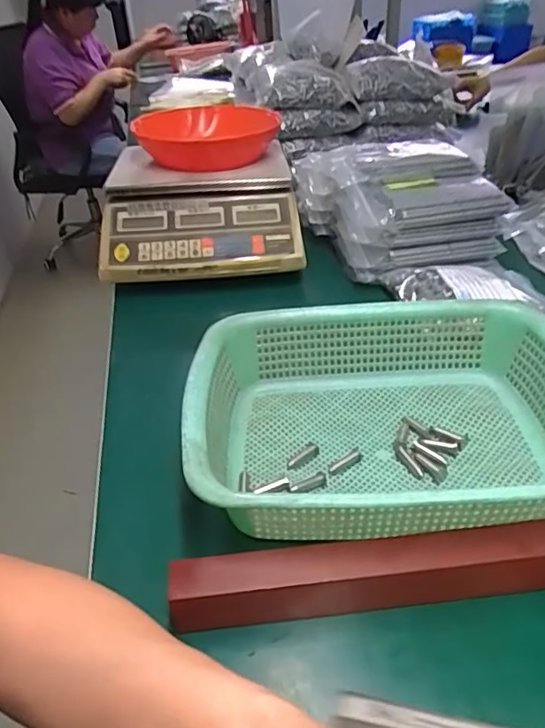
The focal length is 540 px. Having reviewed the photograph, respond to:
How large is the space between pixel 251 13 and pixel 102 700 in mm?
1577

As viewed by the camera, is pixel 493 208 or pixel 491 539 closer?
pixel 491 539

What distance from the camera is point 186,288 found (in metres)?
0.670

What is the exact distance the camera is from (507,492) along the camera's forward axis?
31.2 cm

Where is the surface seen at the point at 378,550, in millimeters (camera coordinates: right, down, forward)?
(65, 115, 331)

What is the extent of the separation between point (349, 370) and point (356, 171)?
0.993 ft

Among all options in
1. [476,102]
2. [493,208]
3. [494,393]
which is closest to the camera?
[494,393]

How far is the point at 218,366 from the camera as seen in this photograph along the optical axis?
44.8 cm

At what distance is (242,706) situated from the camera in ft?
0.819

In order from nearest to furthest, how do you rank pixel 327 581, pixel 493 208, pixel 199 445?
1. pixel 327 581
2. pixel 199 445
3. pixel 493 208

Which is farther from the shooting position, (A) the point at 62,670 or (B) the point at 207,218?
(B) the point at 207,218

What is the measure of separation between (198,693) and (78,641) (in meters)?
0.068

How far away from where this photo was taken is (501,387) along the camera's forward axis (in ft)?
1.607

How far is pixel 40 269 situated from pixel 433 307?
2.227 metres

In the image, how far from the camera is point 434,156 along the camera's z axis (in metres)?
0.707

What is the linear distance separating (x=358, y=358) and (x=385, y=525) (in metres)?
0.190

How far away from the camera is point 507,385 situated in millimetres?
491

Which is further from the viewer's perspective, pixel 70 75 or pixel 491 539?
pixel 70 75

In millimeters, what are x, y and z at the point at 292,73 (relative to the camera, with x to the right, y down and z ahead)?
(34, -501, 927)

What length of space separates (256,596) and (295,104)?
85.0 cm

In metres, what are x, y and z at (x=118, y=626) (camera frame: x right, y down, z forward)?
(-0.082, 0.139, 0.284)

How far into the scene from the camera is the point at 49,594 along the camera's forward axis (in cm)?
29.8

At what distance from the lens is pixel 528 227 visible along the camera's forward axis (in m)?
0.754
